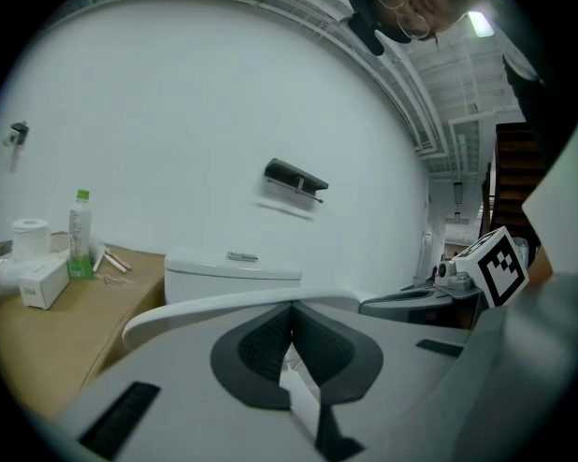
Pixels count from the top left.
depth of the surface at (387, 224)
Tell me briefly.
112.1 cm or so.
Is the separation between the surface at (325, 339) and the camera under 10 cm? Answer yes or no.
yes
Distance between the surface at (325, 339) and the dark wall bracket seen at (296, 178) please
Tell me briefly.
Around 61.1 cm, point to point.
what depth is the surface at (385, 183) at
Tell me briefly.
Its depth is about 107.0 cm.
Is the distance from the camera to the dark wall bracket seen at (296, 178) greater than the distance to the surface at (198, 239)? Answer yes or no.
yes
